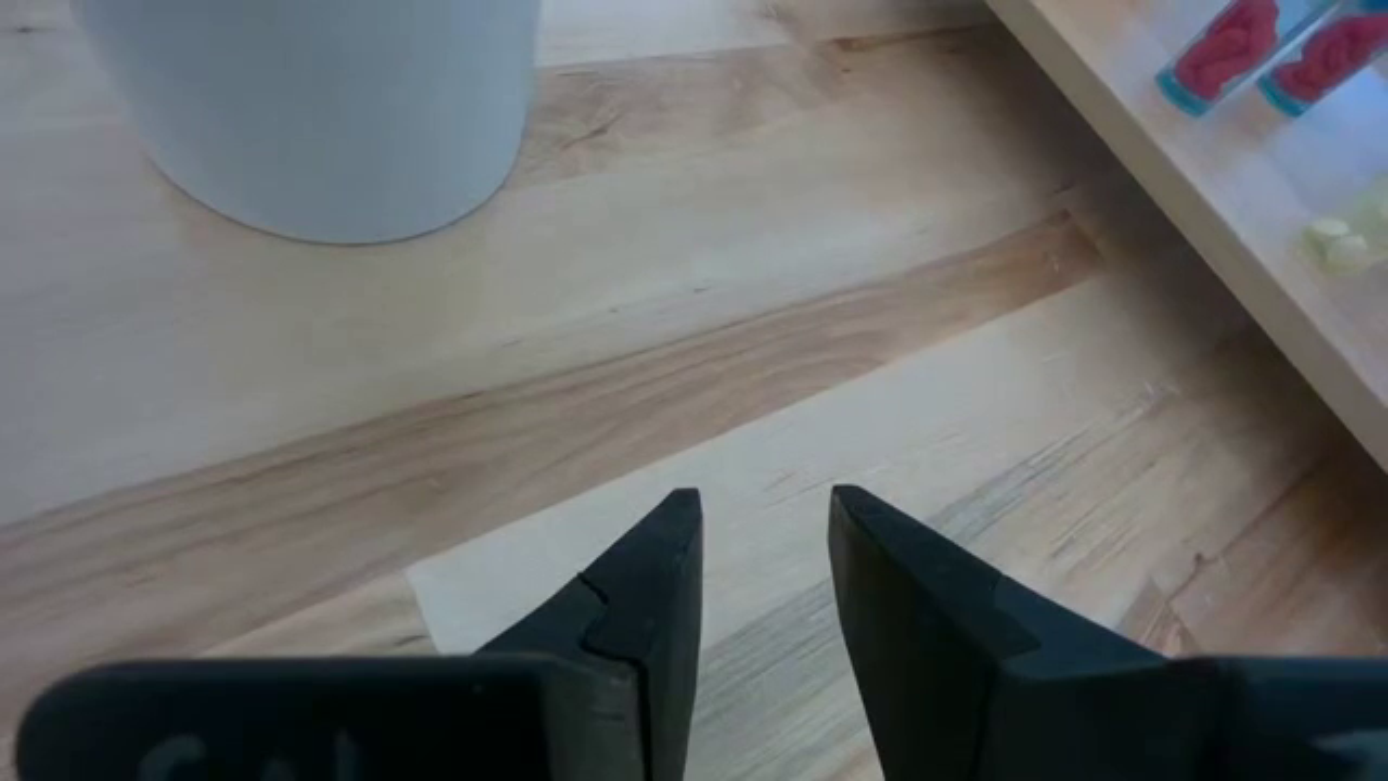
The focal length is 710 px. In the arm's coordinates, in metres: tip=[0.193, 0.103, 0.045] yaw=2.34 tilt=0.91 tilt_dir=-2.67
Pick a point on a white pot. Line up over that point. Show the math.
White pot: pixel (330, 109)
Spot straight below the gripper: (661, 595)
Offset right in the picture ~ -0.080 m
Offset up in the picture ~ 0.074 m
Picture right, in the arm's axes = (cos(yaw), sin(yaw)) = (cos(2.34), sin(2.34)) = (-0.696, 0.718)
Picture up, in the arm's axes = (-sin(yaw), cos(yaw)) = (-0.718, -0.696)
Move = offset right * picture right + offset up * picture up = -0.080 * (-0.696, 0.718) + 0.074 * (-0.718, -0.696) = (0.003, -0.109) m
Goal = tip + move = (0.193, 0.103) + (0.003, -0.109) = (0.196, -0.006) m
Length of the move = sqrt(0.003**2 + (-0.109)**2) = 0.109 m
Lined up already (within 0.02 m)? 0.109 >= 0.02, so no
